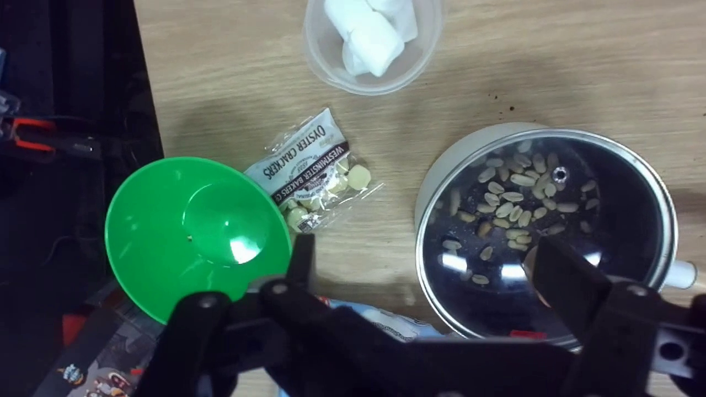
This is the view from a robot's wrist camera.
[request] I want to know how far the green bowl at column 193, row 231 is from the cracker packet at column 309, row 171. Report lengths in cm.
[reply] ~13.6 cm
[request] distance camera the cracker packet at column 309, row 171
Report lengths in cm.
[reply] ~35.2 cm
[request] What's the distance between the spot at pixel column 551, row 132 and the spot at pixel column 376, row 269 (cm)?
[reply] ~20.2 cm
